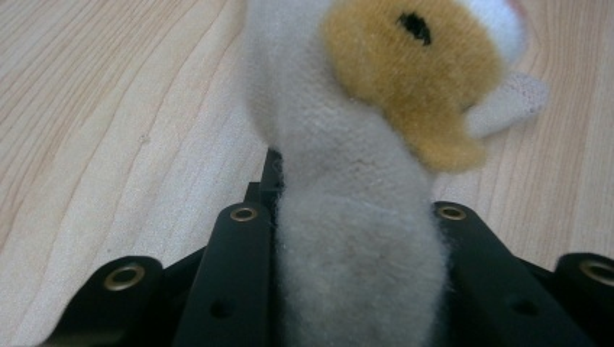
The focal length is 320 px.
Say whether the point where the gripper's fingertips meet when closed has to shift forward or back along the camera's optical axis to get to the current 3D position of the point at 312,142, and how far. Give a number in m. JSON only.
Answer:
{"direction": "back", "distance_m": 0.040}

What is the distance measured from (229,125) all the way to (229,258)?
0.067 m

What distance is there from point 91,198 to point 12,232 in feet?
0.086

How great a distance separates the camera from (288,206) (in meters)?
0.072

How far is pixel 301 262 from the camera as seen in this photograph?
65 millimetres

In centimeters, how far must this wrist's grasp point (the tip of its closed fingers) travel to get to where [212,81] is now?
5.8

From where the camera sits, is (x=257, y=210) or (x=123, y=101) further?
(x=123, y=101)

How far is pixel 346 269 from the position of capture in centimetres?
6.2

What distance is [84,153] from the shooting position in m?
0.115

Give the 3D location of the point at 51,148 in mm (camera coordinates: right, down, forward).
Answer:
(-95, -9, 115)

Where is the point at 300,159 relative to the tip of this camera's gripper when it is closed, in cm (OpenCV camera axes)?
(-0.6, 0.2, -3.7)

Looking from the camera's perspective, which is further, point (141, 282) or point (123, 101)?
point (123, 101)

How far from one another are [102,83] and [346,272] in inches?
4.91

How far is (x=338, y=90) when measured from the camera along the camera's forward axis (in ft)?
0.221

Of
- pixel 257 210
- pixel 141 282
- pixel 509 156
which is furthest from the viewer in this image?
pixel 509 156

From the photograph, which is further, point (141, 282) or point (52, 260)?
point (52, 260)

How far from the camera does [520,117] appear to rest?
0.385 ft

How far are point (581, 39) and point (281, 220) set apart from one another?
6.36 inches

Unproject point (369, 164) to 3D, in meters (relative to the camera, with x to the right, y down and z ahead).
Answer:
(0.013, -0.002, 0.065)

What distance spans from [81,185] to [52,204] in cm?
1.1

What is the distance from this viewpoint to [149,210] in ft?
0.354

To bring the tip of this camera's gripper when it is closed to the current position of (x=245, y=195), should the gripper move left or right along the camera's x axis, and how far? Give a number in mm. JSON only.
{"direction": "left", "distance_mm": 25}

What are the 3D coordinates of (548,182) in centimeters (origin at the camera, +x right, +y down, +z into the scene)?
(8.9, 0.3, 11.5)

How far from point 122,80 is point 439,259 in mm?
132

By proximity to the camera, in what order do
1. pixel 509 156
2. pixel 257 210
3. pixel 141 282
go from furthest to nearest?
pixel 509 156 → pixel 257 210 → pixel 141 282

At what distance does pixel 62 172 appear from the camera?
0.367ft

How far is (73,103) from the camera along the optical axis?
4.82 inches
